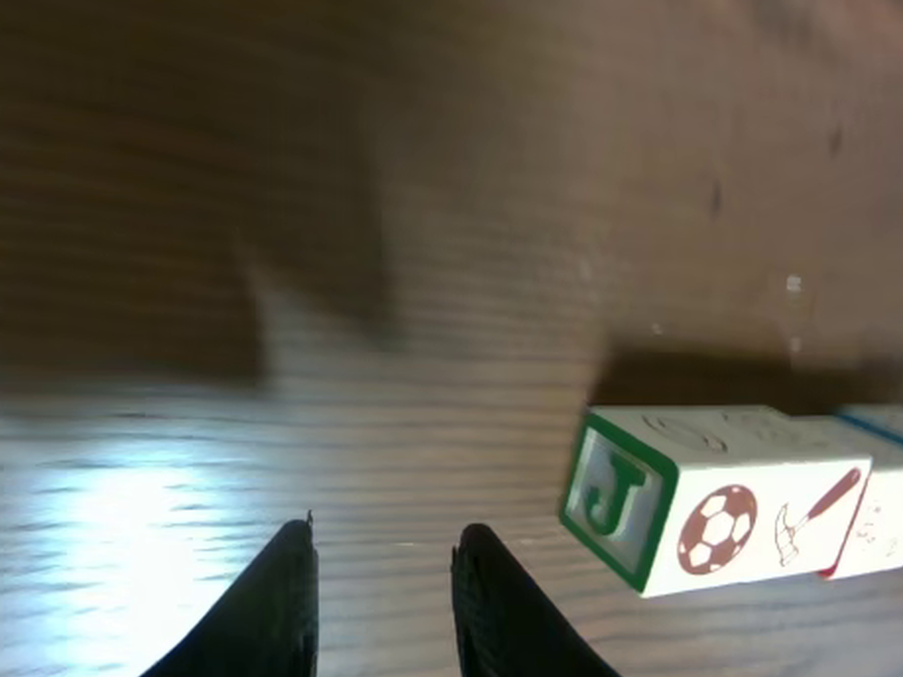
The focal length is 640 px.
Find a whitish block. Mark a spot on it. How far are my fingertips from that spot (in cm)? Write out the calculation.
Where the fingertips would meet: at (379, 556), depth ≈ 9.5 cm
Whitish block: at (717, 489), depth ≈ 12.5 cm
Ahead = object depth - fingertip depth = 12.5 - 9.5 = 3.0 cm
Right of the fingertips ≈ 6.6 cm
Down from the fingertips ≈ -0.3 cm
Straight-line distance = √(ahead² + right² + down²) = √(3.0² + 6.6² + (-0.3)²) = 7.3 cm
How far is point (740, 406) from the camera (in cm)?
16.5
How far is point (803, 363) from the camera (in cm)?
17.1
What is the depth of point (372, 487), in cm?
13.0
